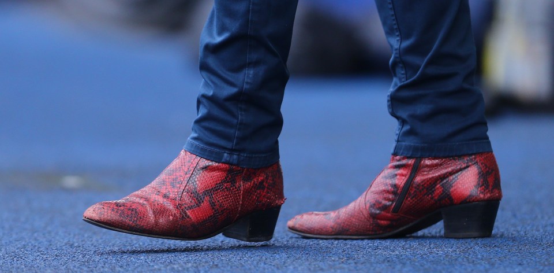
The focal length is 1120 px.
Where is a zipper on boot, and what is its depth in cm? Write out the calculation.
Location: (406, 186)
Opposite edges: (394, 213), (420, 158)
Size in pixels = sqrt((420 - 394)**2 + (213 - 158)**2) = 61 px
True size ~ 8.4 cm
Distance = focal length * true size / size in pixels = 1120 * 8.4 / 61 = 154.2 cm
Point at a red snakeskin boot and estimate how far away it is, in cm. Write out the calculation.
Location: (416, 201)
Opposite edges: (289, 229), (499, 182)
Size in pixels = sqrt((499 - 289)**2 + (229 - 182)**2) = 215 px
True size ~ 29.6 cm
Distance = focal length * true size / size in pixels = 1120 * 29.6 / 215 = 154.2 cm
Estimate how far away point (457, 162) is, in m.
1.528
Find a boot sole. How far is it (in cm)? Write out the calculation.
Location: (453, 223)
Opposite edges: (288, 230), (494, 216)
Size in pixels = sqrt((494 - 288)**2 + (230 - 216)**2) = 206 px
True size ~ 28.3 cm
Distance = focal length * true size / size in pixels = 1120 * 28.3 / 206 = 153.9 cm
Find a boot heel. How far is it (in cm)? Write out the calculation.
Location: (254, 226)
Opposite edges: (226, 236), (278, 216)
Size in pixels = sqrt((278 - 226)**2 + (236 - 216)**2) = 56 px
True size ~ 7.5 cm
Distance = focal length * true size / size in pixels = 1120 * 7.5 / 56 = 150.0 cm
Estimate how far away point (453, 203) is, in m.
1.536
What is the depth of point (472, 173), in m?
1.525
